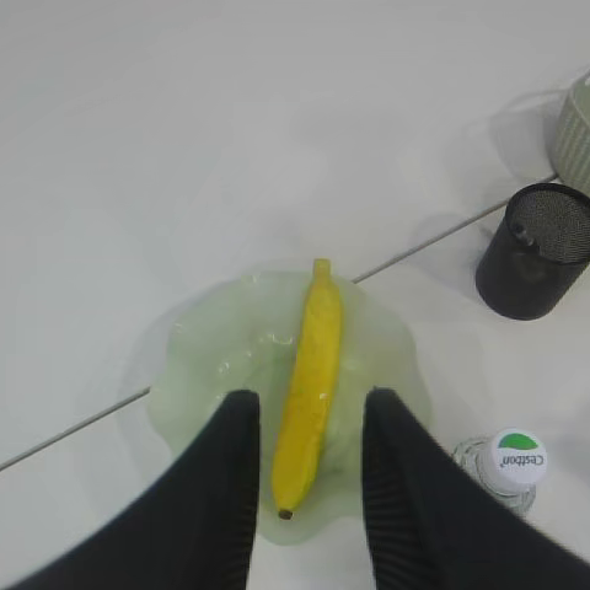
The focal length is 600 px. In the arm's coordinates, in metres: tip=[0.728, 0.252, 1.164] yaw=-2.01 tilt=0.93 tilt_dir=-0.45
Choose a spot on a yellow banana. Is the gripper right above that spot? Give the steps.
Yellow banana: pixel (311, 370)
Spot straight below the gripper: below the image
Error right in the image ≈ 0.012 m
Error up in the image ≈ 0.163 m
Image right, in the arm's axes = (cos(yaw), sin(yaw)) = (cos(-2.01), sin(-2.01)) = (-0.425, -0.905)
Image up, in the arm's axes = (-sin(yaw), cos(yaw)) = (0.905, -0.425)
Move = error right * image right + error up * image up = 0.012 * (-0.425, -0.905) + 0.163 * (0.905, -0.425) = (0.142, -0.080) m
Goal = tip + move = (0.728, 0.252) + (0.142, -0.080) = (0.870, 0.172) m
Distance to move = sqrt(0.142^2 + (-0.080)^2) = 0.163 m
Lined up (within 0.02 m)? 0.163 >= 0.02, so no
